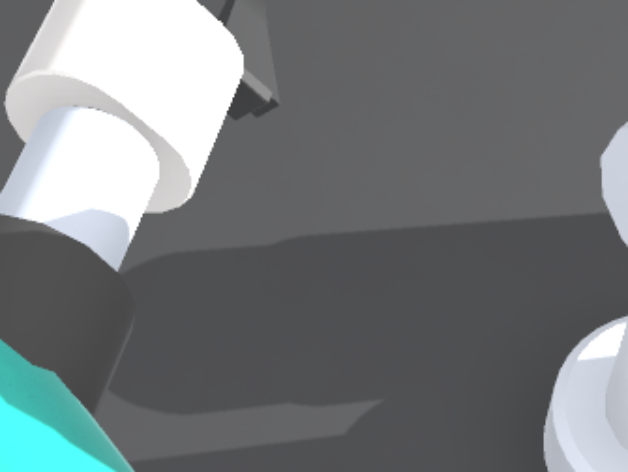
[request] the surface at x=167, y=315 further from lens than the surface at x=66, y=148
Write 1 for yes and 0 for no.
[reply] 1
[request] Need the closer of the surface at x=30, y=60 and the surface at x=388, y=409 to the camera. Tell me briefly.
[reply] The surface at x=30, y=60 is nearer.
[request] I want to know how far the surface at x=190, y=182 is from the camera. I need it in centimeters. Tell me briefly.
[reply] Close to 52.1cm.
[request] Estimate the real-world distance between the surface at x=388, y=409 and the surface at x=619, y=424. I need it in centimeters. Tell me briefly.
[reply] Roughly 9.4cm in a straight line.
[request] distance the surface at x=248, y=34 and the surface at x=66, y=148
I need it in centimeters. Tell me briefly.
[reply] ~11.2cm
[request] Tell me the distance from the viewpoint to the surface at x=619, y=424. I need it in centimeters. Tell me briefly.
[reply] 53.1cm from the camera.
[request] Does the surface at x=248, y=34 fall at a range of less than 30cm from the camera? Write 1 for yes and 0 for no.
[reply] 0
